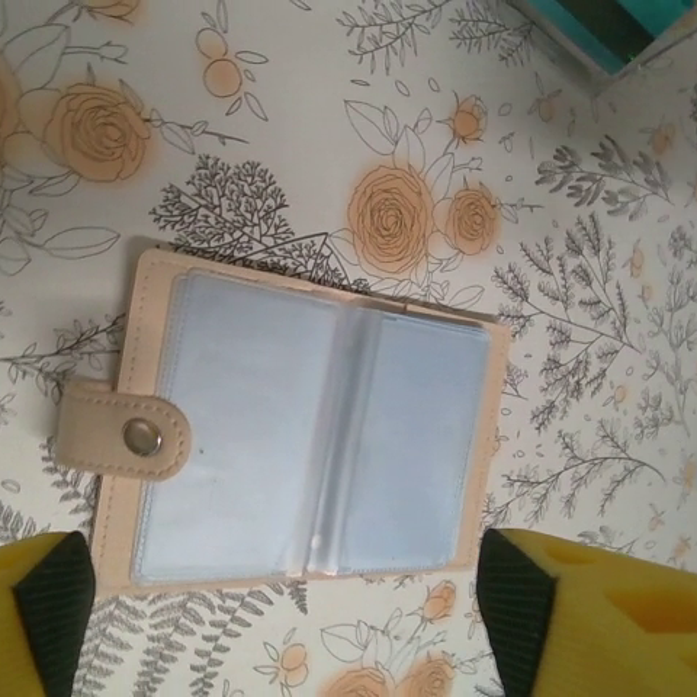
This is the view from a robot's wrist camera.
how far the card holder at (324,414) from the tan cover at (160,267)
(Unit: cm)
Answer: 7.5 cm
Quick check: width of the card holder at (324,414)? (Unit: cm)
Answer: 10.2 cm
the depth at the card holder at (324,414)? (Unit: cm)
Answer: 19.5 cm
